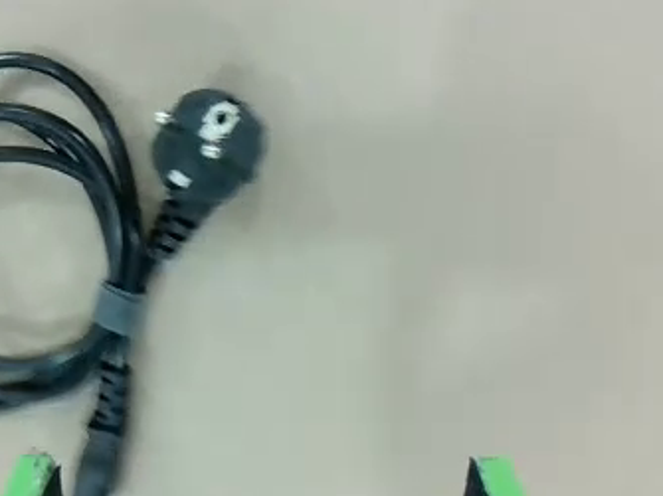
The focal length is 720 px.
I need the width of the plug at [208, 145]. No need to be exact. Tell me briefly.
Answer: I'd estimate 4 centimetres.
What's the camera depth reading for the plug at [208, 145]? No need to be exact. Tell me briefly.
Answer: Approximately 22 centimetres.
